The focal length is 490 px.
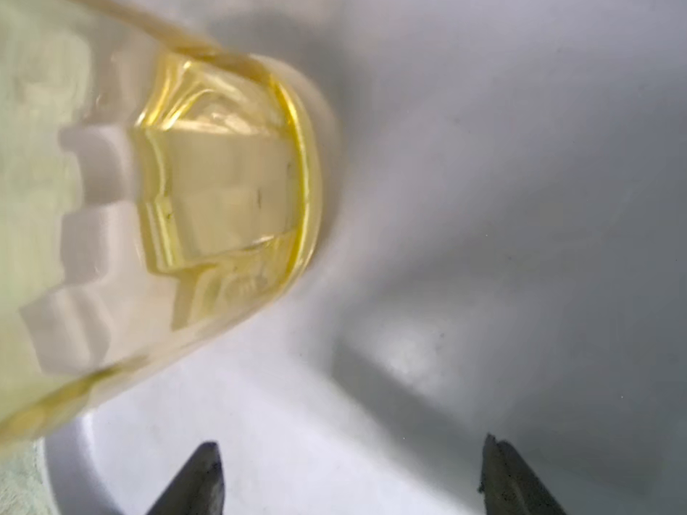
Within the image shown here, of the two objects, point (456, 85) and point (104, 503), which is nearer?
point (456, 85)

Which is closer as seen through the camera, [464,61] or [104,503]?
[464,61]

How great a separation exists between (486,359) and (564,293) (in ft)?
0.067

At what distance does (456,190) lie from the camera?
99mm

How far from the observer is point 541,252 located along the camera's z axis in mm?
94

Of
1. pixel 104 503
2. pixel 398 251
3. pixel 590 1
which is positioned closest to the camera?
pixel 590 1

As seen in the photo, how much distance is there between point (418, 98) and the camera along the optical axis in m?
0.098

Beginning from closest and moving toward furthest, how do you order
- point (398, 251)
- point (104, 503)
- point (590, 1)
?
point (590, 1), point (398, 251), point (104, 503)

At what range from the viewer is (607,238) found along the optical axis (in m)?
0.088

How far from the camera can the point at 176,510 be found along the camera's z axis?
8.0 cm

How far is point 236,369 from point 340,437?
32 millimetres

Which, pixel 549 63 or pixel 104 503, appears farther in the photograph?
pixel 104 503

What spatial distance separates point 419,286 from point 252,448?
0.065 metres

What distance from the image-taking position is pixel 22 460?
0.194 m

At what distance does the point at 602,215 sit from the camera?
88 millimetres

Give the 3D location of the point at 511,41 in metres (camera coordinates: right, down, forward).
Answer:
(0.032, -0.038, 0.088)

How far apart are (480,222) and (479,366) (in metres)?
0.028

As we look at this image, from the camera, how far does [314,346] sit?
0.122 m

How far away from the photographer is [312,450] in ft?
0.419

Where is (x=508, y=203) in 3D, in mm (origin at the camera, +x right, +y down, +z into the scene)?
(32, -10, 95)

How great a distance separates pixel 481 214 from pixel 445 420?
43mm

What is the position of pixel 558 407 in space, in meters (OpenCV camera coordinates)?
(0.041, 0.026, 0.098)
